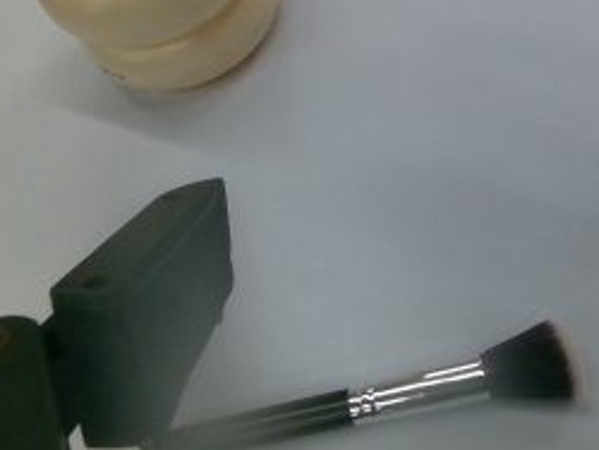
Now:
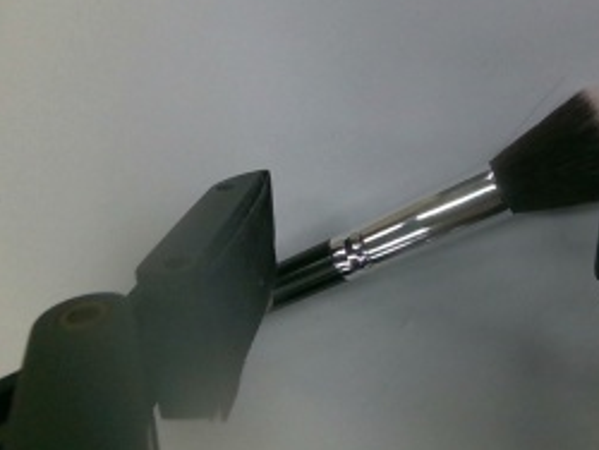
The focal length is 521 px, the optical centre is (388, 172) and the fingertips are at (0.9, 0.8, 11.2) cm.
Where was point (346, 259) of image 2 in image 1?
[358, 406]
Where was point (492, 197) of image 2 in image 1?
[477, 379]
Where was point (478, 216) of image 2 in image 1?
[465, 392]
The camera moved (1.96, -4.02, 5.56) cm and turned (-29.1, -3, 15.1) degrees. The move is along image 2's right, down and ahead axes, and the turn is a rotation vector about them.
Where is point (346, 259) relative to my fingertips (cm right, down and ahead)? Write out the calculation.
In image 1: (358, 406)
Lens distortion: small
Corrected for the turn = (358, 406) rotated by (29.1, 3, -15.1) degrees = (410, 126)
Disparity in y = 126 - 259 = -133 px
Pixels from centre = 126 - 172 = -46 px
Depth = (focal length × move down - pixels from centre × move ahead) / disparity = (521 × (-4.02) - (-46) × 5.56) / (-133) = (-2094.42 - (-255.76)) / (-133) = -1838.66 / (-133) = 13.8 cm
Right of the camera = (x - centre x) × depth / focal length = (346 - 388) × 13.8 / 521 = -1.1 cm
Down from the camera = (y - centre y) × depth / focal length = (259 - 172) × 13.8 / 521 = 2.3 cm
Offset = (right, down, depth) - fingertips = (-1.1, 2.3, 13.8) - (0.9, 0.8, 11.2) = (-2.0, 1.5, 2.6) cm
Would closing now pinch that exact spot? no
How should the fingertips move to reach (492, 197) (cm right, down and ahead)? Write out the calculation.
In image 1: (477, 379)
Lens distortion: small
Corrected for the turn = (477, 379) rotated by (29.1, 3, -15.1) degrees = (515, 75)
Disparity in y = 75 - 197 = -122 px
Pixels from centre = 75 - 172 = -97 px
Depth = (focal length × move down - pixels from centre × move ahead) / disparity = (521 × (-4.02) - (-97) × 5.56) / (-122) = (-2094.42 - (-539.32)) / (-122) = -1555.1 / (-122) = 12.7 cm
Right of the camera = (x - centre x) × depth / focal length = (492 - 388) × 12.7 / 521 = 2.5 cm
Down from the camera = (y - centre y) × depth / focal length = (197 - 172) × 12.7 / 521 = 0.6 cm
Offset = (right, down, depth) - fingertips = (2.5, 0.6, 12.7) - (0.9, 0.8, 11.2) = (1.6, -0.2, 1.5) cm
Would closing now pinch that exact spot? maybe
